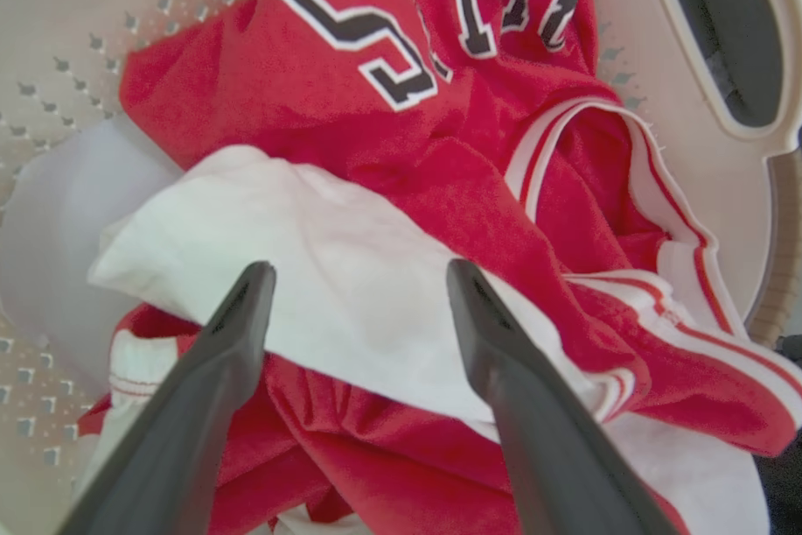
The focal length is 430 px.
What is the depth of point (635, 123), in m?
0.18
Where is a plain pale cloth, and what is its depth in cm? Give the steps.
Position in the image: (53, 228)
Endpoints: (42, 336), (118, 116)
Size in the image = √((118 - 42)² + (336 - 116)²) = 233 px
Actual size ≈ 9.6 cm
Distance = focal length × actual size / size in the image = 430 × 9.6 / 233 = 17.7 cm
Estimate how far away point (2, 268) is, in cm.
16.4
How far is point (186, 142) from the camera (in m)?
0.17
